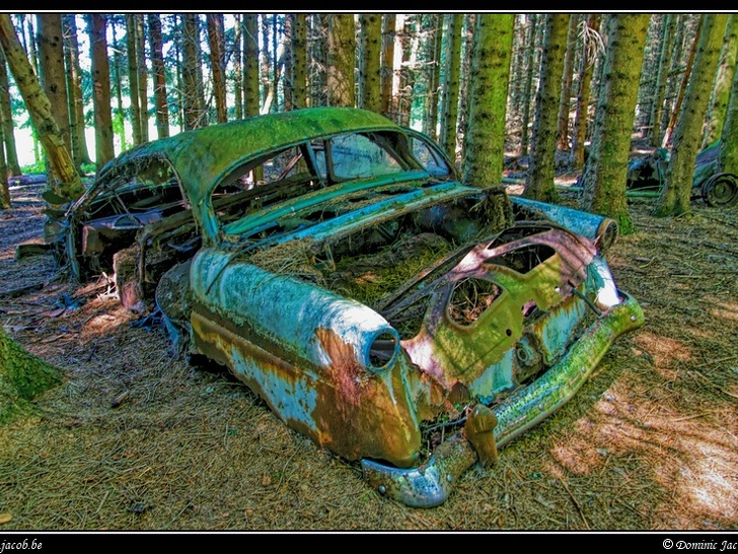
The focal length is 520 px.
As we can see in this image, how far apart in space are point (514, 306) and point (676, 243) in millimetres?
3804

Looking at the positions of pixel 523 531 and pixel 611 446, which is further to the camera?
pixel 611 446

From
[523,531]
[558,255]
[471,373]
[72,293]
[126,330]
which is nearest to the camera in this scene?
[523,531]

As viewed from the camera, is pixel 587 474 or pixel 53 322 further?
pixel 53 322

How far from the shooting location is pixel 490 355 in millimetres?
2588

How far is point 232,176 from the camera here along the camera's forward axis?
3776 mm

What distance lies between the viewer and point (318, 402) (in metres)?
2.42

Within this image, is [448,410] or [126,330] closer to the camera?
[448,410]

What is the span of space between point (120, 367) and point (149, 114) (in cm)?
1983

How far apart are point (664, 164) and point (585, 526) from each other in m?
8.04

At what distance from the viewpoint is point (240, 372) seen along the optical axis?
293cm

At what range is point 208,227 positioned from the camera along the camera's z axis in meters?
3.44

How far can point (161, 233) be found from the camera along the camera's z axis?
164 inches

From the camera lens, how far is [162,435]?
287 cm

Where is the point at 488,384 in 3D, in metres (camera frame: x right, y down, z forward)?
(0.58, 0.52, 2.57)

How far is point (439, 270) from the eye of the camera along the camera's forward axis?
3173mm

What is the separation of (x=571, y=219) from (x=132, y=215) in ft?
13.3

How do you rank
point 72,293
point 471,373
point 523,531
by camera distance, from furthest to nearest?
point 72,293 > point 471,373 > point 523,531

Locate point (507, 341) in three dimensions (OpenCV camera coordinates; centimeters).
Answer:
(70, 33, 265)

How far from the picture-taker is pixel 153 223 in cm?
420

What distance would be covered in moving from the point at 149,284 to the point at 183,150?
1.17 meters

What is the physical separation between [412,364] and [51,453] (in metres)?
2.00

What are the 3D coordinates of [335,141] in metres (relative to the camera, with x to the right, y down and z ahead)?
(-0.28, -1.10, 4.25)
